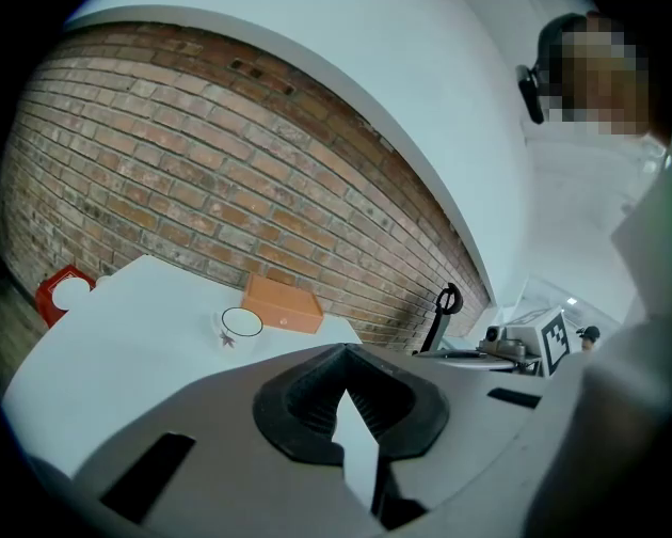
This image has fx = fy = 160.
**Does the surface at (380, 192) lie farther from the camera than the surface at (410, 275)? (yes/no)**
no

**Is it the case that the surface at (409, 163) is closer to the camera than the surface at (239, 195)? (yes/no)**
no

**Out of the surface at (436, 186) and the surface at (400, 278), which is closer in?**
the surface at (436, 186)

